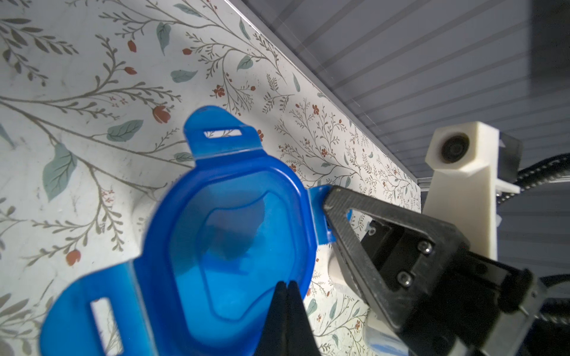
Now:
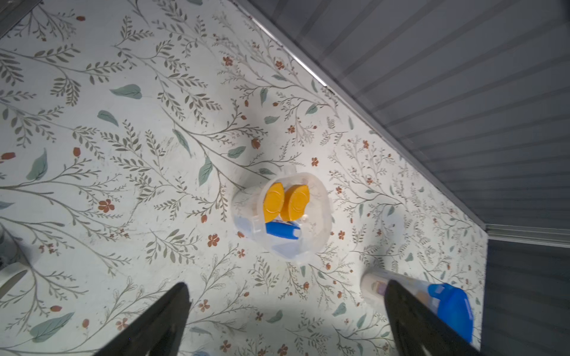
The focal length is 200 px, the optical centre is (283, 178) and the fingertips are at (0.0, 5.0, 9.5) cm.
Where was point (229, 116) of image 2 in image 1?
[98, 68]
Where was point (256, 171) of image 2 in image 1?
[170, 158]
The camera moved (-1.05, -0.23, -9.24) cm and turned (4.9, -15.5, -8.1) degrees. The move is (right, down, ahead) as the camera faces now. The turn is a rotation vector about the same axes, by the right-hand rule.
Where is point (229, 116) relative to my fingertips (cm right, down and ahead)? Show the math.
In image 1: (98, 68)
Lens distortion: small
Without the rotation = (98, 68) rotated by (-4.9, 15.5, 8.1) degrees = (197, 89)
Disparity in x = 197 − 229 = -32 px
Pixels from centre = 197 − 283 = -86 px
Depth = (focal length × move right − pixels from centre × move ahead) ÷ disparity = (200 × (-1.05) − (-86) × (-9.24)) ÷ (-32) = (-210 − 794.64) ÷ (-32) = -1004.64 ÷ (-32) = 31.4 cm
Right of the camera ≈ -8.7 cm
Down from the camera ≈ -9.1 cm
From the fingertips = (right, down, depth) − fingertips = (-8.7, -9.1, 31.4) − (0.0, 5.0, 9.5) = (-8.7, -14.1, 21.9) cm
Between the fingers? no
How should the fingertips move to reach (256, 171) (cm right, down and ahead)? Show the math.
In image 1: (170, 158)
Lens distortion: small
Without the rotation = (170, 158) rotated by (-4.9, 15.5, 8.1) degrees = (236, 166)
Disparity in x = 236 − 256 = -20 px
Pixels from centre = 236 − 283 = -47 px
Depth = (focal length × move right − pixels from centre × move ahead) ÷ disparity = (200 × (-1.05) − (-47) × (-9.24)) ÷ (-20) = (-210 − 434.28) ÷ (-20) = -644.28 ÷ (-20) = 32.2 cm
Right of the camera = (x − centre x) × depth ÷ focal length = (256 − 283) × 32.2 ÷ 200 = -4.3 cm
Down from the camera = (y − centre y) × depth ÷ focal length = (171 − 178) × 32.2 ÷ 200 = -1.1 cm
From the fingertips = (right, down, depth) − fingertips = (-4.3, -1.1, 32.2) − (0.0, 5.0, 9.5) = (-4.3, -6.1, 22.7) cm
Between the fingers? no
